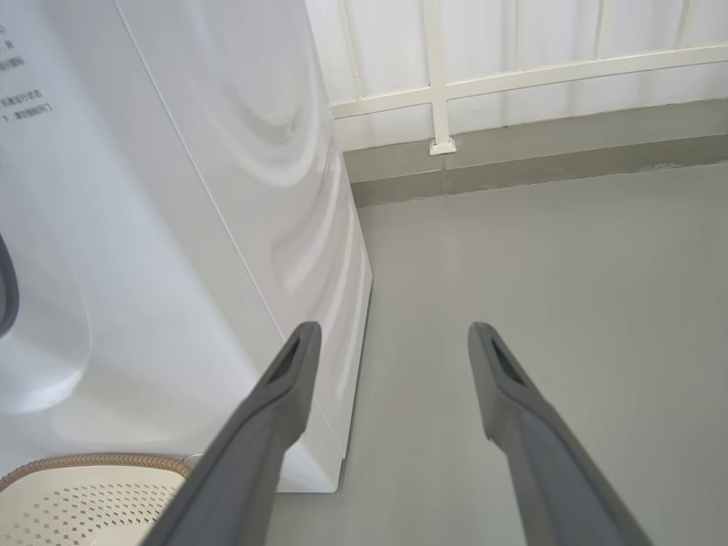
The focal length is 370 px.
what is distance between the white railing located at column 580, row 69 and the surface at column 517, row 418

Around 1.072 metres.

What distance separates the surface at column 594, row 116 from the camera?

It's about 1.000 metres away.

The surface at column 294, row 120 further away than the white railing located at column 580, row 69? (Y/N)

N.

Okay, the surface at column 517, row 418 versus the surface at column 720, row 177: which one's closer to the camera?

The surface at column 517, row 418 is closer.

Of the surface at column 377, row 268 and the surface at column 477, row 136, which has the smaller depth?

The surface at column 377, row 268 is the nearer one.

